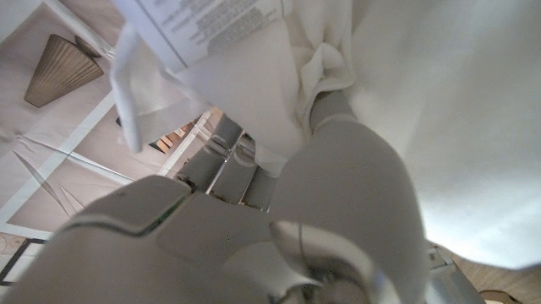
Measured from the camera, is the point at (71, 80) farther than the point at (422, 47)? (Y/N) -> Y.
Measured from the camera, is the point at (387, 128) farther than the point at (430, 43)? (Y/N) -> Y.
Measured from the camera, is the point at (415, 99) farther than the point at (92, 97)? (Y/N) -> N.
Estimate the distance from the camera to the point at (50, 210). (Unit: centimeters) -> 37.6 cm.
